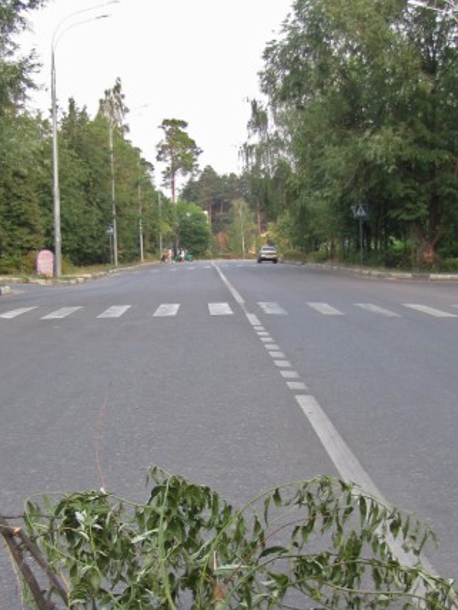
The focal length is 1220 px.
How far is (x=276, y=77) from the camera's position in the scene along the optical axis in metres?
57.9

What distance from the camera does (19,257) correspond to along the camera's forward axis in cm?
6408

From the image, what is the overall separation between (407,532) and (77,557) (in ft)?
4.55

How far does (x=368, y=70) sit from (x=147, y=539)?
47.0 metres

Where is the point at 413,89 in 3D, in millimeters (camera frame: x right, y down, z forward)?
(6945, -8153, 47945)

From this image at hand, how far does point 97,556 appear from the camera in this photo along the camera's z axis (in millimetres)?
3410

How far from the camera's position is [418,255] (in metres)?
52.7

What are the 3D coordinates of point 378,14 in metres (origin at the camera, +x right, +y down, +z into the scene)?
(5.69, -11.08, 48.58)

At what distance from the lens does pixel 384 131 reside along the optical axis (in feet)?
155

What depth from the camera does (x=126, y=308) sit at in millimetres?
23464

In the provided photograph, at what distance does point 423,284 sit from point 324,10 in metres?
16.5

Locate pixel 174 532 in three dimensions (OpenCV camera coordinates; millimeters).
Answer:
(-153, 646, 3434)

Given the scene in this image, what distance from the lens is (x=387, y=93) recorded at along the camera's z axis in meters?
48.7

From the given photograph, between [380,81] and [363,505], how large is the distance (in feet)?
150

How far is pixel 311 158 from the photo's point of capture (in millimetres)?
53587

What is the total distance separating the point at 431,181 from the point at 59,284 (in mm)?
15918

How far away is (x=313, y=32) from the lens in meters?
52.8
